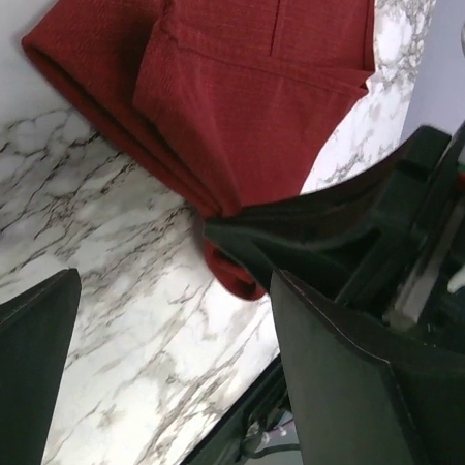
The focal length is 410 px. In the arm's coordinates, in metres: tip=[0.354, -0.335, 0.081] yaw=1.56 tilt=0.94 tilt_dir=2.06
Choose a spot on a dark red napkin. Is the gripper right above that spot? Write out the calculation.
Dark red napkin: pixel (221, 78)
Where the gripper would land: (72, 228)
Offset right in the image: about 0.096 m
Offset up in the image: about 0.057 m
Image right, in the arm's axes = (cos(yaw), sin(yaw)) = (cos(1.56), sin(1.56)) = (0.011, 1.000)
Image up, in the arm's axes = (-sin(yaw), cos(yaw)) = (-1.000, 0.011)
Move = offset right * image right + offset up * image up = 0.096 * (0.011, 1.000) + 0.057 * (-1.000, 0.011) = (-0.056, 0.097) m
Target = tip + move = (0.354, -0.335) + (-0.056, 0.097) = (0.298, -0.238) m
Length of the move = sqrt((-0.056)^2 + 0.097^2) = 0.112 m
Lined up (within 0.02 m)? 0.112 >= 0.02, so no
